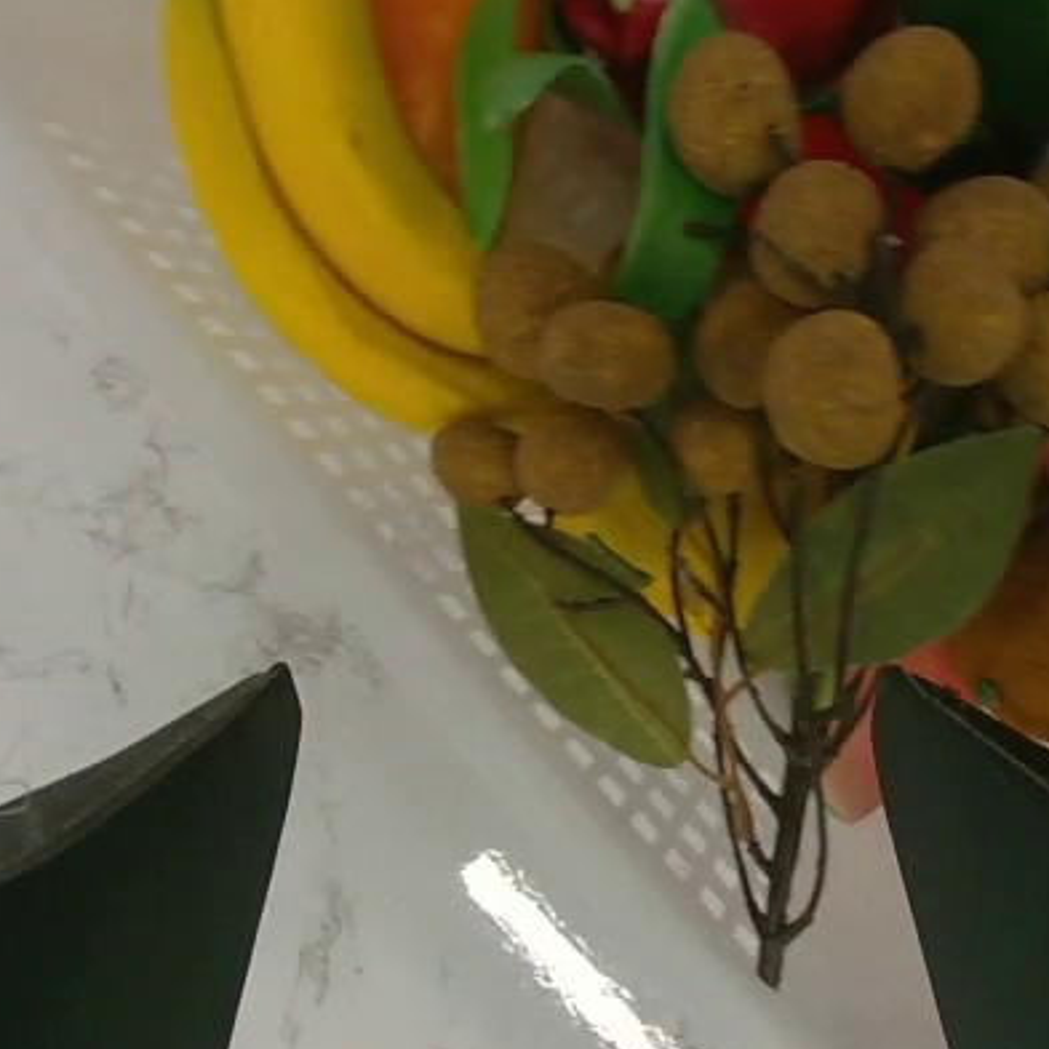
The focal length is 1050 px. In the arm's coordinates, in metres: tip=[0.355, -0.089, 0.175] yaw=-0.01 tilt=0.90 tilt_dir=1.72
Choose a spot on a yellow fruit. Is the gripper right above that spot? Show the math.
Yellow fruit: pixel (380, 364)
Where the gripper would land: (640, 661)
Offset right in the picture ~ -0.059 m
Offset up in the picture ~ 0.063 m
Picture right, in the arm's axes = (cos(yaw), sin(yaw)) = (cos(-0.01), sin(-0.01)) = (1.000, -0.010)
Picture up, in the arm's axes = (-sin(yaw), cos(yaw)) = (0.010, 1.000)
Move = offset right * picture right + offset up * picture up = -0.059 * (1.000, -0.010) + 0.063 * (0.010, 1.000) = (-0.058, 0.064) m
New position = tip + move = (0.355, -0.089) + (-0.058, 0.064) = (0.297, -0.025) m
Length of the move = sqrt((-0.058)**2 + 0.064**2) = 0.086 m
Lined up (within 0.02 m)? 0.086 >= 0.02, so no
